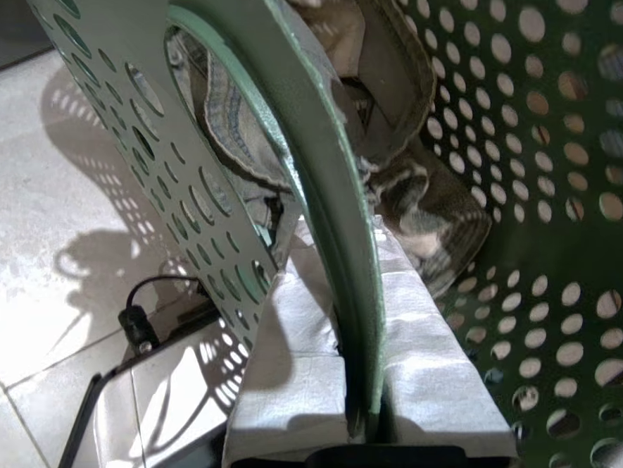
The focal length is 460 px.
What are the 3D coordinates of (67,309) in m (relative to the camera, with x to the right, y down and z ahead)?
(-0.348, 0.107, 0.645)

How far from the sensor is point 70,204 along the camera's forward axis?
0.669 metres

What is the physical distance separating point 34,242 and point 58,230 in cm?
3.6

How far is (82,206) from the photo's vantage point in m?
0.675

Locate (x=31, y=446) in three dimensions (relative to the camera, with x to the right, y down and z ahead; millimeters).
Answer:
(-376, 285, 599)

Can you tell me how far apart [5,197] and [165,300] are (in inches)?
10.40

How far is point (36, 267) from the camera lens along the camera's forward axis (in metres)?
0.639

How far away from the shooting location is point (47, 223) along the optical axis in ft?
2.145

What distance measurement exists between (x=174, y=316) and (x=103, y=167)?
0.252 meters

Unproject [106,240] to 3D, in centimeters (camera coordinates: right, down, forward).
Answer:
(-30.5, 1.0, 68.0)

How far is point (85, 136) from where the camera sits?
692 mm

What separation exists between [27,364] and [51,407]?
0.069 meters

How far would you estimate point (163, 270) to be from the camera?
0.704 metres

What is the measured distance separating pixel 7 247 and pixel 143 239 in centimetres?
18.1

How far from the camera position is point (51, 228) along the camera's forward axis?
65.5 cm

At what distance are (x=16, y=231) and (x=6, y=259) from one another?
0.135 feet

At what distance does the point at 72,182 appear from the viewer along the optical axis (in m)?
0.676

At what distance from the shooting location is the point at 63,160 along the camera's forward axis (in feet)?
2.218
